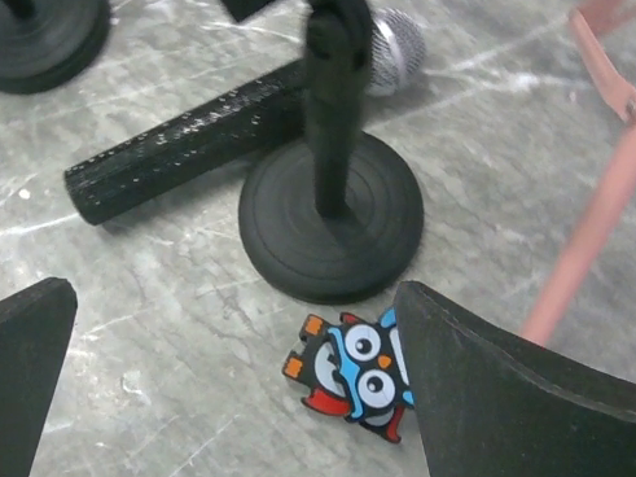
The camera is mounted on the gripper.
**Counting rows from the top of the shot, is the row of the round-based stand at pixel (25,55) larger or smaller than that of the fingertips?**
smaller

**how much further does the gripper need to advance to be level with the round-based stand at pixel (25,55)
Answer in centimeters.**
26

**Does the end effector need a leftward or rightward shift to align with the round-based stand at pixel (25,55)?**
left

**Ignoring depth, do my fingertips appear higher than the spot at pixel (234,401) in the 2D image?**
yes

